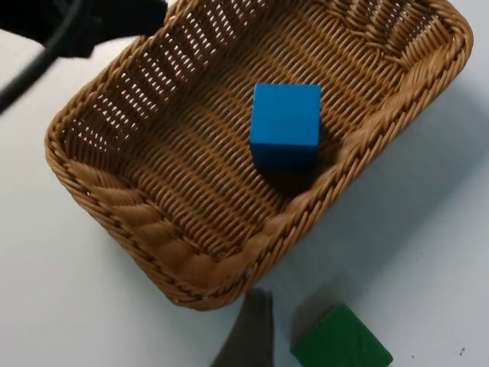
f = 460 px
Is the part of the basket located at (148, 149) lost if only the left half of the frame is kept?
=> no
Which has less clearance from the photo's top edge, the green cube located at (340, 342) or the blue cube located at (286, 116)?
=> the blue cube
